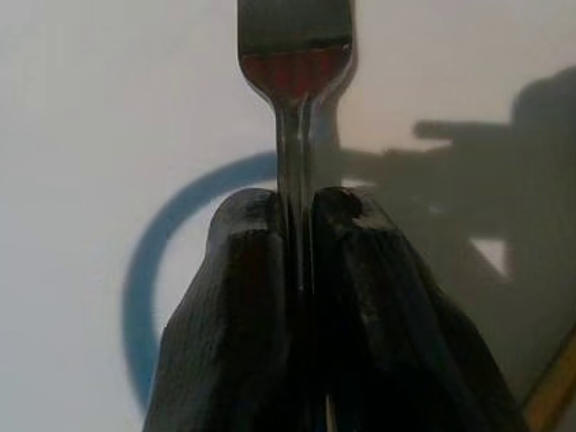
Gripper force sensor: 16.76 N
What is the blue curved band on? On the white surface
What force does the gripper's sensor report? The gripper's force sensor reports 16.76 N.
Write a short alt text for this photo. A gripper with dark fingers holds a metal fork over a white surface marked with a blue curve.
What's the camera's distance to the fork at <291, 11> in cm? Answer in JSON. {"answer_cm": 11.9}
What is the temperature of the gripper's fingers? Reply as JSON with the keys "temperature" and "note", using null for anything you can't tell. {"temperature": null, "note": "The photo can't show how warm the fingers are."}
